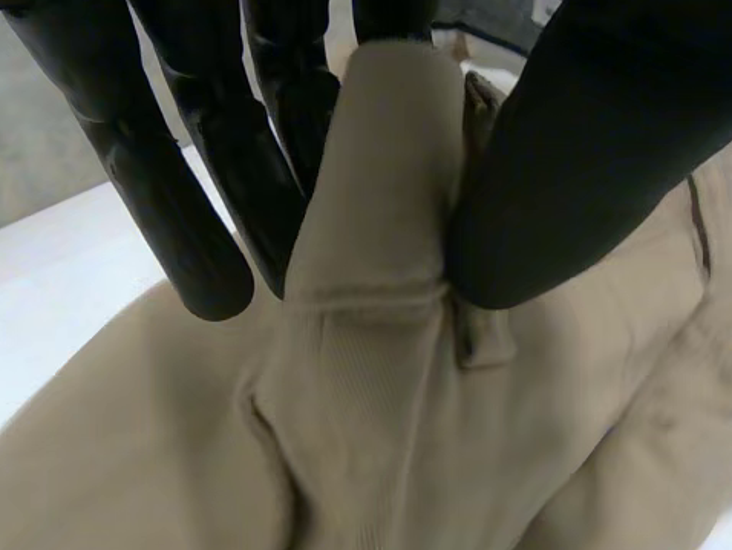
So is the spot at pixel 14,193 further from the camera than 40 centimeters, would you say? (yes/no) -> yes
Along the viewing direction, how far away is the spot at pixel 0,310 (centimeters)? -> About 45.3 centimeters.
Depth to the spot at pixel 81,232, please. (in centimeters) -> Roughly 53.0 centimeters.
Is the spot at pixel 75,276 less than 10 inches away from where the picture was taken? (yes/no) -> no
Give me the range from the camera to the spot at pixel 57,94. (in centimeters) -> Depth: 58.6 centimeters.
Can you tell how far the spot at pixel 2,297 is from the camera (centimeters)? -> About 47.1 centimeters.
